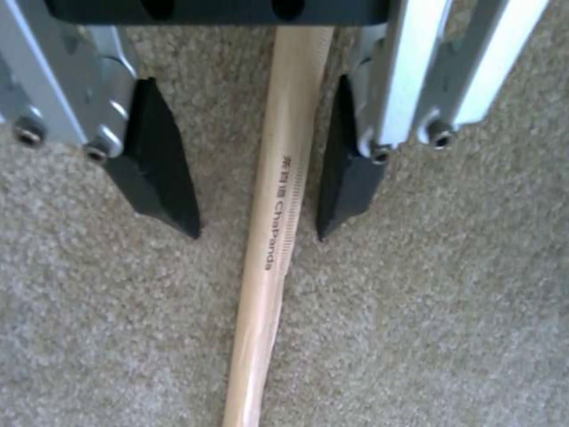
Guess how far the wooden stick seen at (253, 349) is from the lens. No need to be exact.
5 inches
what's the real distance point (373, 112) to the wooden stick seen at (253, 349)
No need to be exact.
4 inches
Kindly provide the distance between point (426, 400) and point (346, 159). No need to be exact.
6 inches
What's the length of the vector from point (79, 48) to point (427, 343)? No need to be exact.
7 inches
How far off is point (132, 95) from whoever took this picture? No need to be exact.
3 inches
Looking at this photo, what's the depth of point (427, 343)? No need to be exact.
6 inches
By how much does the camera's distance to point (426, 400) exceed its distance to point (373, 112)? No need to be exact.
4 inches
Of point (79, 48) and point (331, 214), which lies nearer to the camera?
point (79, 48)
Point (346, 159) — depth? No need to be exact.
3 inches
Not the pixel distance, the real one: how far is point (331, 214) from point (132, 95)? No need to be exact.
3 inches
